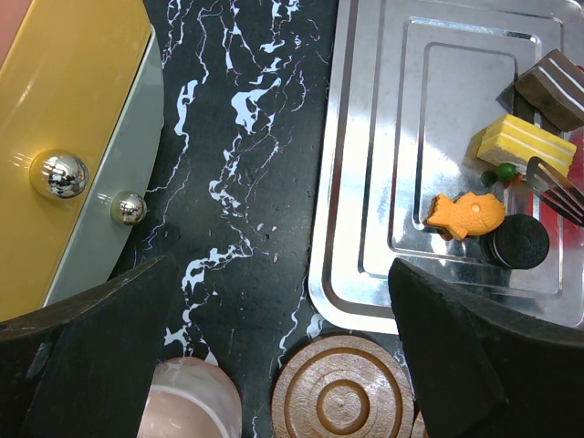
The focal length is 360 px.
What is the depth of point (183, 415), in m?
0.27
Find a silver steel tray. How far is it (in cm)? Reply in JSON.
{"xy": [422, 73], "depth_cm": 32.1}
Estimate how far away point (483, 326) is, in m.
0.08
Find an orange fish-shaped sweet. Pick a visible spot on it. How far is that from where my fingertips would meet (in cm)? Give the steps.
Where the fingertips would meet: pixel (281, 267), depth: about 14.9 cm
Orange fish-shaped sweet: pixel (475, 214), depth: about 28.7 cm
Ahead = object depth - fingertip depth = 28.7 - 14.9 = 13.8 cm
Right of the fingertips: about 15.6 cm
Down from the fingertips: about -2.4 cm
Total distance = sqrt(ahead^2 + right^2 + down^2) = sqrt(13.8^2 + 15.6^2 + (-2.4)^2) = 21.0 cm
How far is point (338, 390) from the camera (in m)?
0.27
